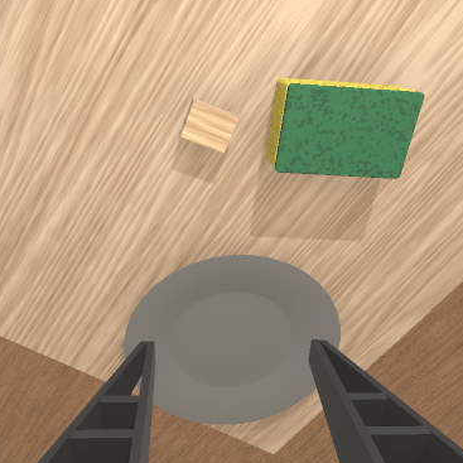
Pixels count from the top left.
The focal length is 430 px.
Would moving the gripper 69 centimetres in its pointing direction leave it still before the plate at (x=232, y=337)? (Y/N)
N
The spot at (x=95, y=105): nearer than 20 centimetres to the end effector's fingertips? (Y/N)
N
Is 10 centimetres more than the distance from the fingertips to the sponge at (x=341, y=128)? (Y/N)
N
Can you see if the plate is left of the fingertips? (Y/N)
N
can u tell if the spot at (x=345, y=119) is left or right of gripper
right
